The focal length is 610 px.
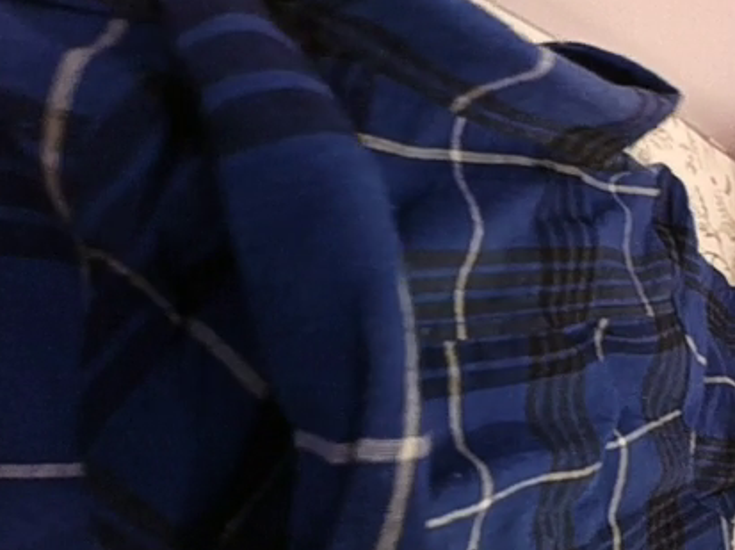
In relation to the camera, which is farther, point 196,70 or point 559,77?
point 559,77

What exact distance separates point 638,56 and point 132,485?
1.203ft

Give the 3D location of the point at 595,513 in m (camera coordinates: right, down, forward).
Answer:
(0.103, 0.106, 0.245)

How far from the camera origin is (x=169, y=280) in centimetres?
13.4

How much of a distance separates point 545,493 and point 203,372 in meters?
0.151

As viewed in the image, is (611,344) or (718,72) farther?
(718,72)

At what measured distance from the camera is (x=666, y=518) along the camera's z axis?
28.6 cm

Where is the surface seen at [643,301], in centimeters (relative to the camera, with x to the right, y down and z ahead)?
(13.5, 1.3, 27.7)

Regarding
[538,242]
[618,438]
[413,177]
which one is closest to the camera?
[413,177]

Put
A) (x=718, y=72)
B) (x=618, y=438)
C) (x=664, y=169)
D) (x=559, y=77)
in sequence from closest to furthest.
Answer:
(x=559, y=77) < (x=618, y=438) < (x=664, y=169) < (x=718, y=72)

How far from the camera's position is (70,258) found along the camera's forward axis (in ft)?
0.402

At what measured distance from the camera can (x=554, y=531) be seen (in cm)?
22.5

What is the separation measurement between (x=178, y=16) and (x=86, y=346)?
2.86 inches

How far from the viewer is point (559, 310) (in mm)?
237

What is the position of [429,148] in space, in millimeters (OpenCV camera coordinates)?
(21, -42, 199)

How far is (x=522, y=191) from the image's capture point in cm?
22.4

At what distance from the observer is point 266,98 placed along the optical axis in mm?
99

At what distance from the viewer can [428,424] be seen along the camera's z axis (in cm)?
19.2

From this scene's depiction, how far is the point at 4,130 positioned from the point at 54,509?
0.272 ft

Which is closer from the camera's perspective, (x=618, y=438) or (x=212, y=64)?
(x=212, y=64)

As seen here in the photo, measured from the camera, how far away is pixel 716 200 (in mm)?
419

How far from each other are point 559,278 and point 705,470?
7.06 inches
